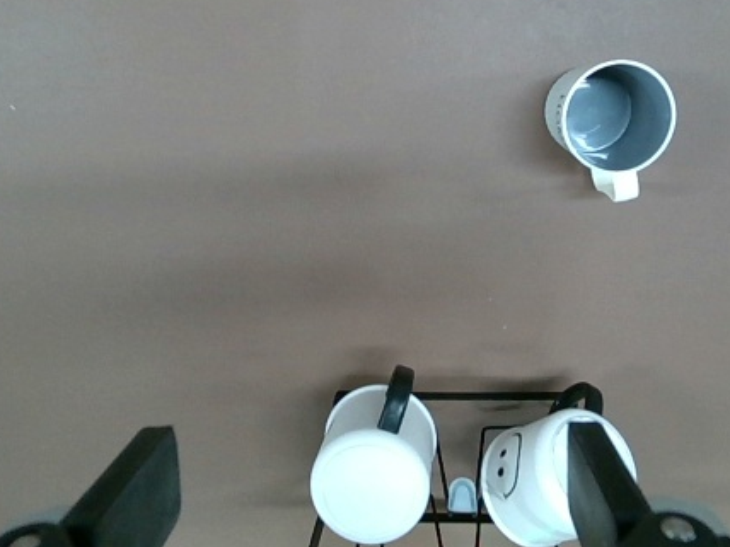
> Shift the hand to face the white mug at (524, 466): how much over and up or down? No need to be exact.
9 centimetres to the right / 18 centimetres down
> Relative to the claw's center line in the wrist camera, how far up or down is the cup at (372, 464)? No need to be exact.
16 centimetres down
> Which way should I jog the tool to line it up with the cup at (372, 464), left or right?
left
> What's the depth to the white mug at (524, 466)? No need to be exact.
49 centimetres
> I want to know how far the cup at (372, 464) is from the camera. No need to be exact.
47 centimetres
